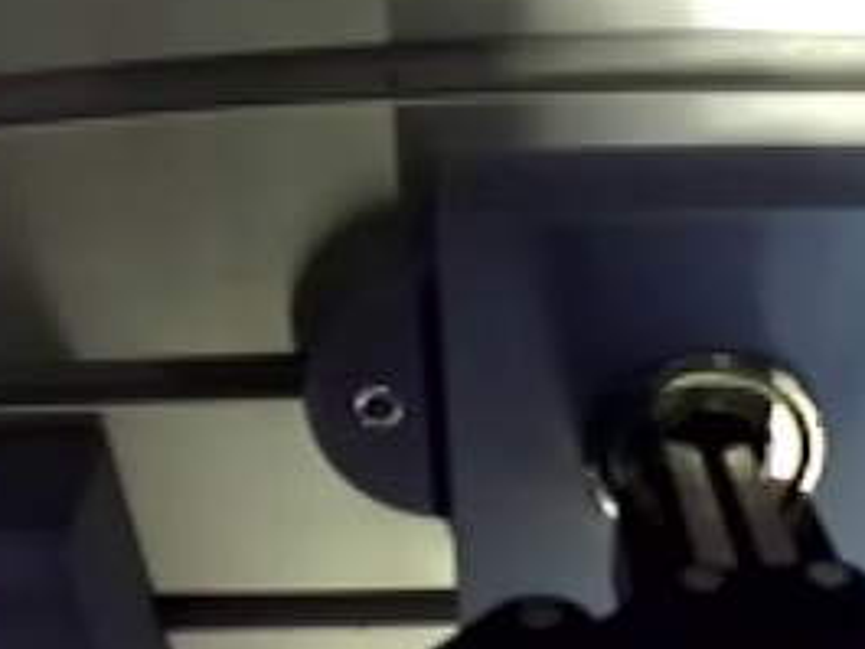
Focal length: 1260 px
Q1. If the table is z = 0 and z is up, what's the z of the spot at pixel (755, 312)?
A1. Roughly 2.5 centimetres.

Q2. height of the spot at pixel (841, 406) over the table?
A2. Roughly 2.5 centimetres.

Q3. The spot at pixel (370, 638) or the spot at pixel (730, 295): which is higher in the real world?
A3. The spot at pixel (730, 295).

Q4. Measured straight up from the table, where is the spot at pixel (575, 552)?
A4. Roughly 2.6 centimetres.

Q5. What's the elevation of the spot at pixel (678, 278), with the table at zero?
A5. Roughly 2.5 centimetres.

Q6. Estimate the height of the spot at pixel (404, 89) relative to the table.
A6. Roughly 0.0 centimetres.

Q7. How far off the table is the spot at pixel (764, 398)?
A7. Roughly 2.9 centimetres.

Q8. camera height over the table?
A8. Roughly 17.5 centimetres.

